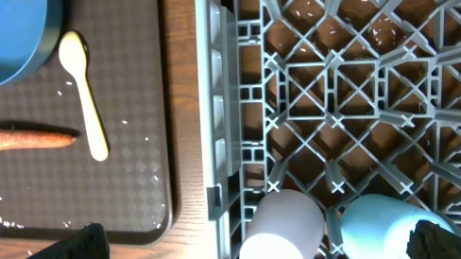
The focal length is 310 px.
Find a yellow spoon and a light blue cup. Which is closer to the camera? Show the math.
Yellow spoon: pixel (72, 54), depth ~ 36.7 cm
Light blue cup: pixel (381, 218), depth ~ 25.1 cm
Compare the depths: 25.1 < 36.7
Closer to the camera: light blue cup
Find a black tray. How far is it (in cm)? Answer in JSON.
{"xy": [51, 190], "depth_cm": 40.5}
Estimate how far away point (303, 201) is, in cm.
31.3
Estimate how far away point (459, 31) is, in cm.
29.3
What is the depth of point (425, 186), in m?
0.316
